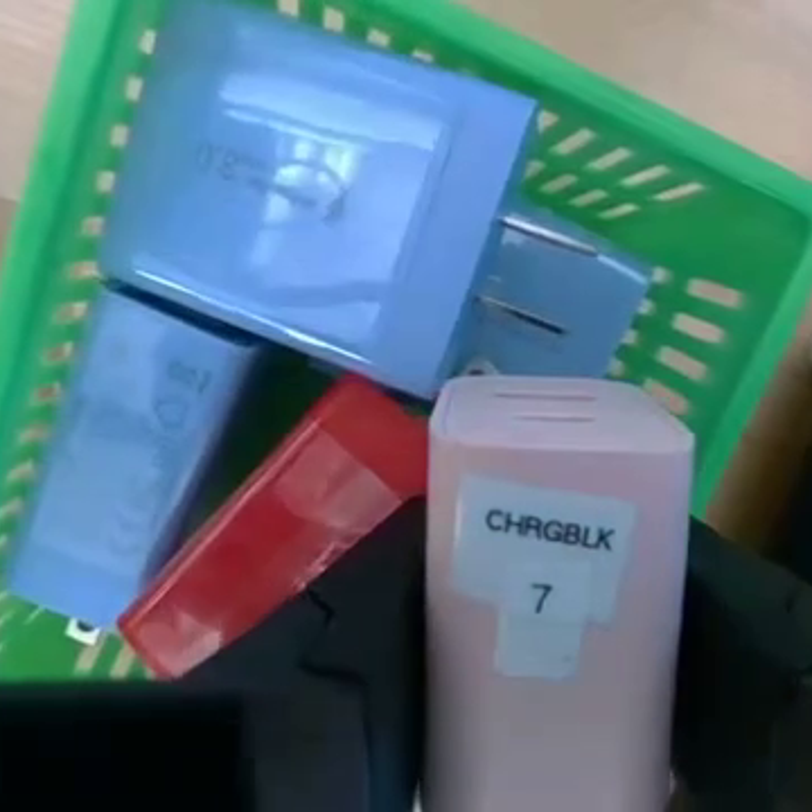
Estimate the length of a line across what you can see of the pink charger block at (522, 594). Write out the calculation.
Actual size ≈ 2.5 cm
Edges: (428, 592), (680, 600)
Size in pixels = √((680 − 428)² + (600 − 592)²) = 252 px
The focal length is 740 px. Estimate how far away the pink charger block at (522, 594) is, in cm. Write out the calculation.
Depth = focal length × actual size / size in pixels = 740 × 2.5 / 252 = 7.3 cm
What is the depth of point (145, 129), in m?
0.102
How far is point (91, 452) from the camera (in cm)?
11.5
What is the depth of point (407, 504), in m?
0.102
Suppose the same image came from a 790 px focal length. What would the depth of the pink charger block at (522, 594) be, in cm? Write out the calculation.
Depth = focal length × actual size / size in pixels = 790 × 2.5 / 252 = 7.8 cm
